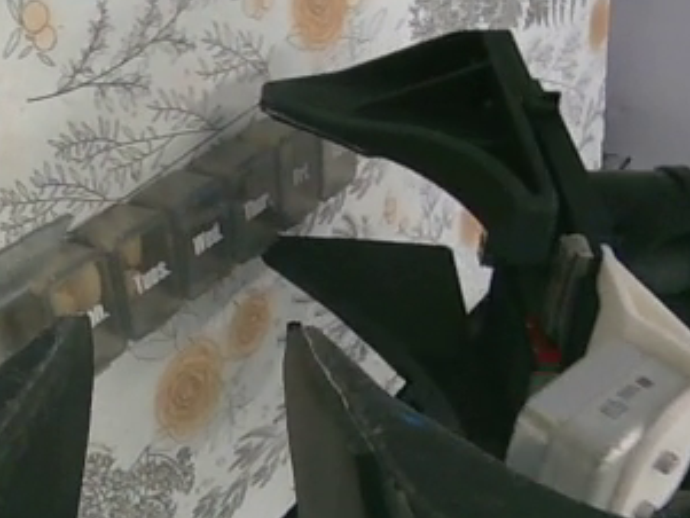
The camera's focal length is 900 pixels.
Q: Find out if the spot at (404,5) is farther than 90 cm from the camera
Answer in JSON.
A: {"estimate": false}
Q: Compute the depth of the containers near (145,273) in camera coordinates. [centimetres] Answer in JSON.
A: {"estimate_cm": 28.7}
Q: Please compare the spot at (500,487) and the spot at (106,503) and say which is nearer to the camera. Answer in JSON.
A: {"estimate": "spot at (500,487)"}
